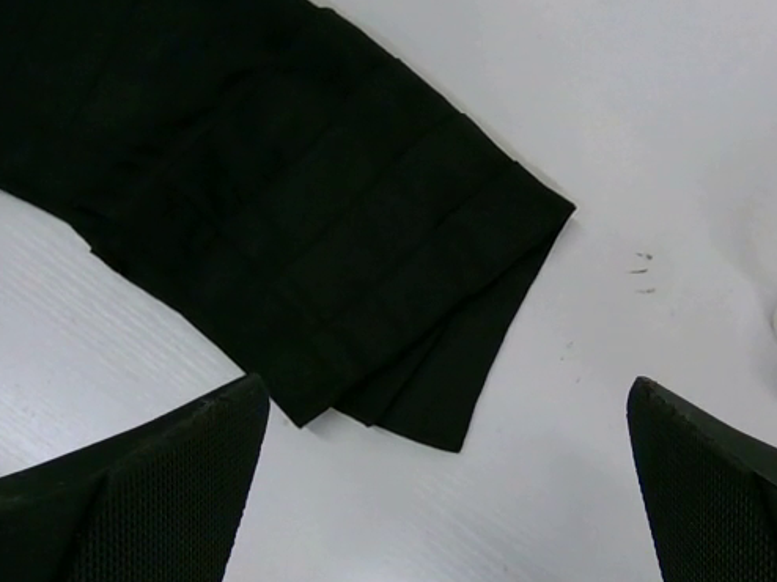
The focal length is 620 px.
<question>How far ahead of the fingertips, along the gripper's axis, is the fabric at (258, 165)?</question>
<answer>21.2 cm in the pointing direction.</answer>
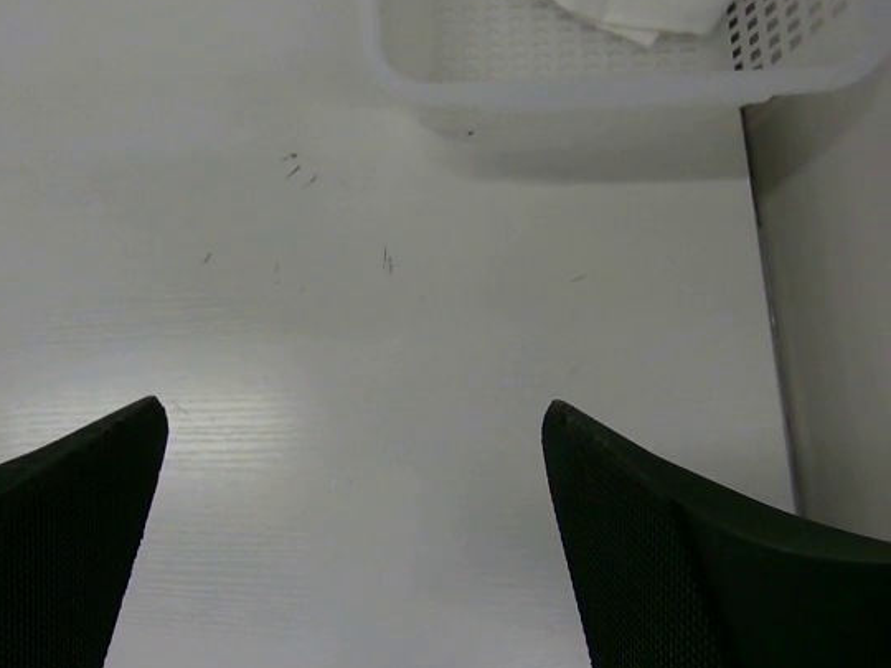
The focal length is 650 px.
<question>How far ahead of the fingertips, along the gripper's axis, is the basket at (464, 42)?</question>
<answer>34.7 cm in the pointing direction.</answer>
